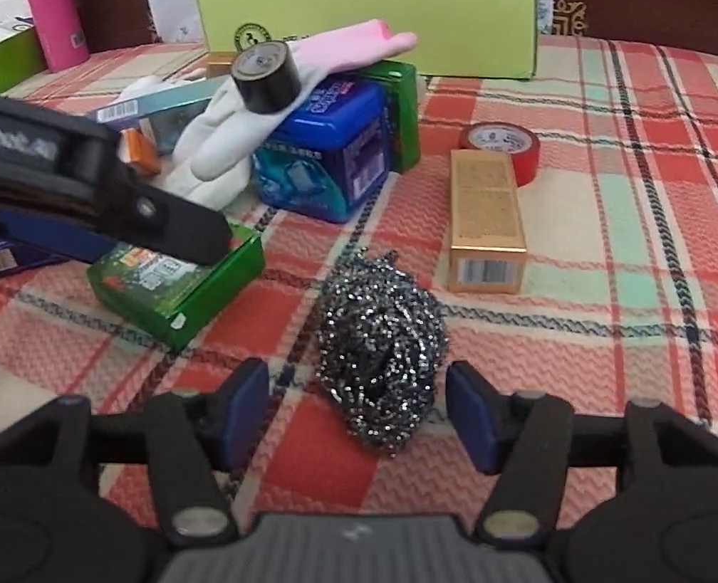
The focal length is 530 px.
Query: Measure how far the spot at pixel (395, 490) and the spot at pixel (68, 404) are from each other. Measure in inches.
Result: 4.2 in
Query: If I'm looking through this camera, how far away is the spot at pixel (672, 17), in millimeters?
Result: 417 mm
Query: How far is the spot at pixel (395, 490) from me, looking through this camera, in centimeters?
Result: 15.8 cm
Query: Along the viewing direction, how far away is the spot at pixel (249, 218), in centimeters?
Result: 27.3 cm
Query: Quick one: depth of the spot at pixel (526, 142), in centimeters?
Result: 27.8 cm
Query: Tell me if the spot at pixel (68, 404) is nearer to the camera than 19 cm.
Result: Yes
